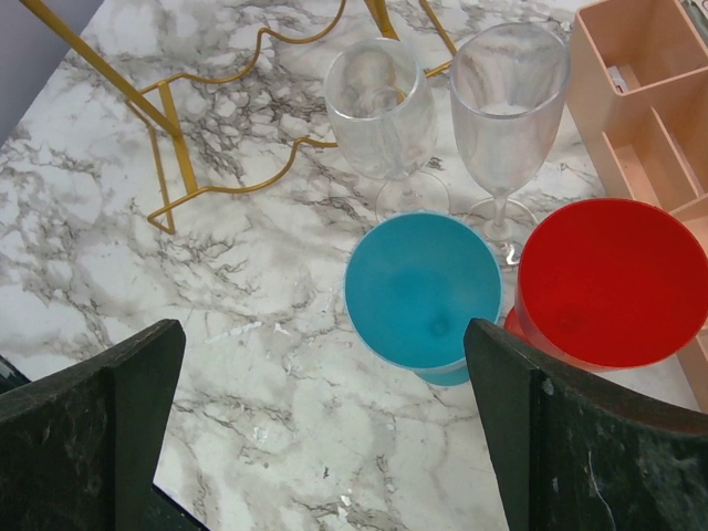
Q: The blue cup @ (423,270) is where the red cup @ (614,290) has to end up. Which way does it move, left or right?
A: left
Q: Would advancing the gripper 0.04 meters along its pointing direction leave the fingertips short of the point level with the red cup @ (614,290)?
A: Yes.
